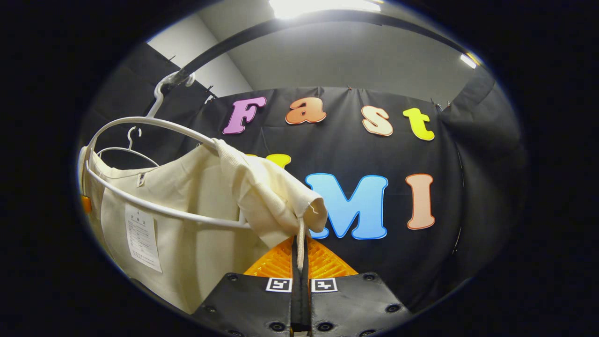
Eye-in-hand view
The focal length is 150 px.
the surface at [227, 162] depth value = 14.5 cm
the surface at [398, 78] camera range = 140.8 cm
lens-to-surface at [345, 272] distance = 7.8 cm
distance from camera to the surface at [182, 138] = 74.6 cm
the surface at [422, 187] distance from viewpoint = 50.6 cm
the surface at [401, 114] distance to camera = 69.2 cm
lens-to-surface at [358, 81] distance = 172.3 cm
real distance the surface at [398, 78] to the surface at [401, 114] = 158.3 cm
